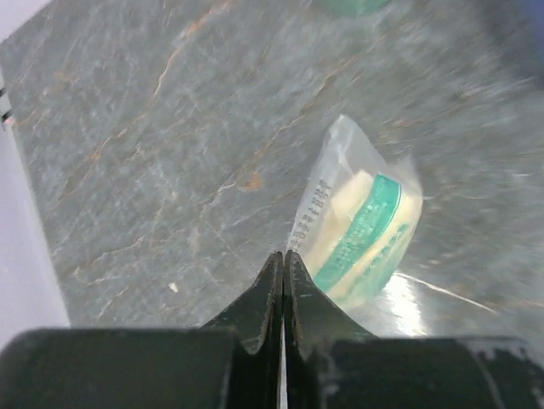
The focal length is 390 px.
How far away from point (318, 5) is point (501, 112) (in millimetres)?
155

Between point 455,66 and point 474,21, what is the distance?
3.1 cm

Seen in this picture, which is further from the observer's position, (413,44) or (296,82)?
(296,82)

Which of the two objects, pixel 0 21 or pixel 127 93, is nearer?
pixel 127 93

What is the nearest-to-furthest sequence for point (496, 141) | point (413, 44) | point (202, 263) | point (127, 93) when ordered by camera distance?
point (496, 141), point (413, 44), point (202, 263), point (127, 93)

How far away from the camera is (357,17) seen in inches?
11.16

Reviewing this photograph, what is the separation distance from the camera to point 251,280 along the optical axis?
1.065 ft

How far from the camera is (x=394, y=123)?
0.898 feet

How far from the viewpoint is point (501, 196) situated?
0.245 meters

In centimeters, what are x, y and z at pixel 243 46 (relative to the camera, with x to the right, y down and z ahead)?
(-2.4, -13.0, 32.4)

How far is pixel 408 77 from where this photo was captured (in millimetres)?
269

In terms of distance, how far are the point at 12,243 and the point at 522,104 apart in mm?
528

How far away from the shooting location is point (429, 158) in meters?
0.264

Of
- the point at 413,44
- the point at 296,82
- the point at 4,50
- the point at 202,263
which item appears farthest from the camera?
the point at 4,50

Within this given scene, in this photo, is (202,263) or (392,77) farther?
(202,263)

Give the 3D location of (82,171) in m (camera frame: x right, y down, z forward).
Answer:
(-0.195, -0.034, 0.407)

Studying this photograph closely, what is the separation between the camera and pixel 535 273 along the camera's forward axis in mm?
237

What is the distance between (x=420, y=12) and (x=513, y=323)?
219 millimetres

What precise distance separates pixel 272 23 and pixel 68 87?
236mm

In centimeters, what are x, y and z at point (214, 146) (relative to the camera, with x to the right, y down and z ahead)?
(-4.9, -4.9, 33.8)

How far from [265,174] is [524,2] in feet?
0.681

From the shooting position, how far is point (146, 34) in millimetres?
368

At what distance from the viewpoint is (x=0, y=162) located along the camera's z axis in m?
0.488
